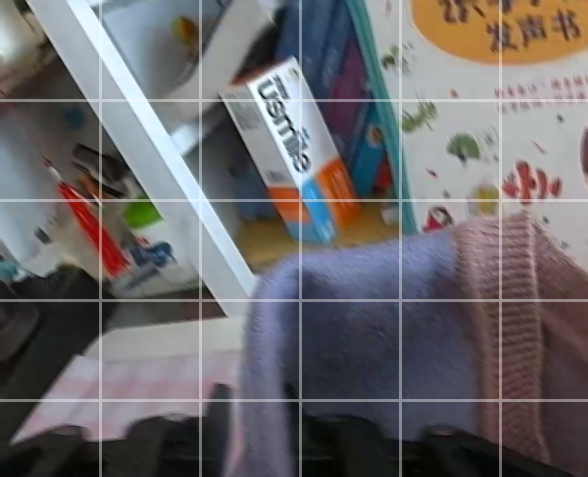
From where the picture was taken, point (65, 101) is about 76 cm away.
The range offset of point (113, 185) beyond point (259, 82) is 32 cm.
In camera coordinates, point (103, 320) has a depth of 56 cm.
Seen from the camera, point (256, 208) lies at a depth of 47 cm.
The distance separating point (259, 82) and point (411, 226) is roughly 15 cm.
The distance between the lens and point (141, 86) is 39 cm.
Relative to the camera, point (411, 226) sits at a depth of 34 cm.
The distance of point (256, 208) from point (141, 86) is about 16 cm.
